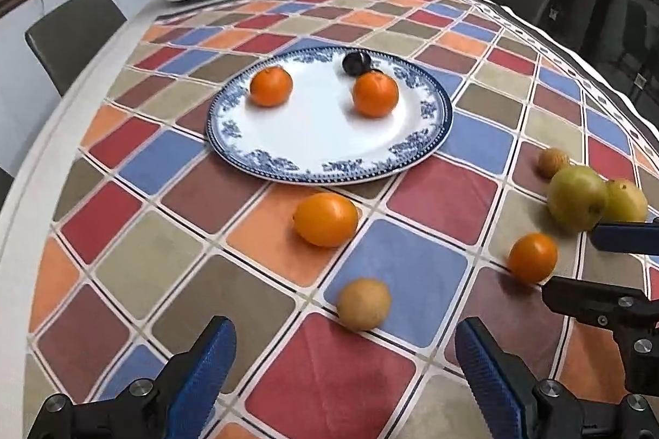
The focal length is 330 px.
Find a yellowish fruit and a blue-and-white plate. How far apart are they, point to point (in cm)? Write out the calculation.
Yellowish fruit: pixel (365, 298), depth ≈ 16.5 cm
Blue-and-white plate: pixel (314, 139), depth ≈ 26.2 cm
Gap across the image ≈ 11.4 cm
Depth gap = 26.2 - 16.5 = 9.7 cm
Total distance = √(gap across the image² + depth gap²) = √(11.4² + 9.7²) = 15.0 cm
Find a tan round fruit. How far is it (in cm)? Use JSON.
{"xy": [552, 159], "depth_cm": 23.1}
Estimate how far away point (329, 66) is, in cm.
33.1
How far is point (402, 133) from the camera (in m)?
0.264
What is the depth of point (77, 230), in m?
0.215
